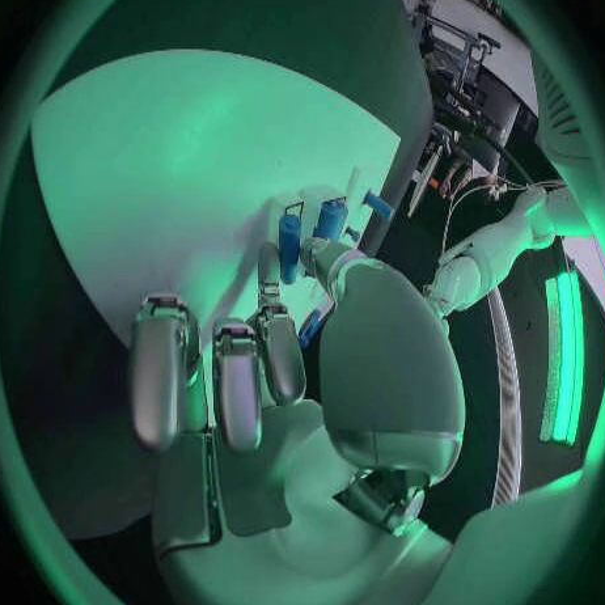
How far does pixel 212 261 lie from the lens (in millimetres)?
99

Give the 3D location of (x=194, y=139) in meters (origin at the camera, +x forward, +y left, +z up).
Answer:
(0.054, 0.046, 0.056)

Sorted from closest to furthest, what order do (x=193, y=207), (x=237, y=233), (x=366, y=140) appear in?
(x=193, y=207) < (x=237, y=233) < (x=366, y=140)

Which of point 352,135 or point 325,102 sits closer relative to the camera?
point 325,102

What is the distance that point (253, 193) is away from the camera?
9.6cm

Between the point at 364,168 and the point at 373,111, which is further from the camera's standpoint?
the point at 364,168

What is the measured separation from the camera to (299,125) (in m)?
0.090

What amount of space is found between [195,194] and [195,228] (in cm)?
1.5

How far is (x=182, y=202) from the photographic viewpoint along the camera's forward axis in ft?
0.216

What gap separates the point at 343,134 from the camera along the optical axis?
12.5 centimetres

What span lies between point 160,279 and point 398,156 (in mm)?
399

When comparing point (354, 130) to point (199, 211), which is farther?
point (354, 130)

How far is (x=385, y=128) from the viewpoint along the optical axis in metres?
0.174

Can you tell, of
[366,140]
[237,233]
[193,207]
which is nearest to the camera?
[193,207]

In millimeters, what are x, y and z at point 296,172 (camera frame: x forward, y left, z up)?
(113, 4, 75)

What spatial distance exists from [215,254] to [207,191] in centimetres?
3.3

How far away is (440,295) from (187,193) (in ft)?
1.391

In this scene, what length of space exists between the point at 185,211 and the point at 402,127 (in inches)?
13.27

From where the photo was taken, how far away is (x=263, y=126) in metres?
0.075

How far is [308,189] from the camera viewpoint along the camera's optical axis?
0.437 feet

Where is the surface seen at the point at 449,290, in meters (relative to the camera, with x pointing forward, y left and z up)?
(0.289, -0.303, 0.019)

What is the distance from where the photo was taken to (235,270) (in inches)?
4.70
